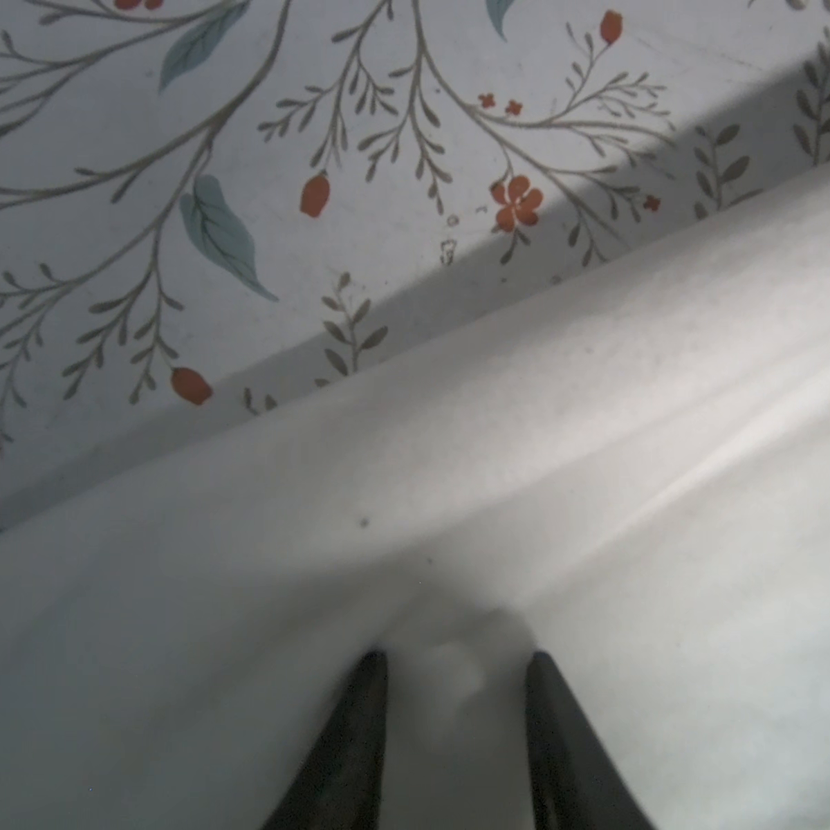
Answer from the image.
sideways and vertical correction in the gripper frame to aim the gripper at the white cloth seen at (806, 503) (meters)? right by 0.073, up by 0.030
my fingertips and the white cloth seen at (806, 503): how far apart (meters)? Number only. 0.080
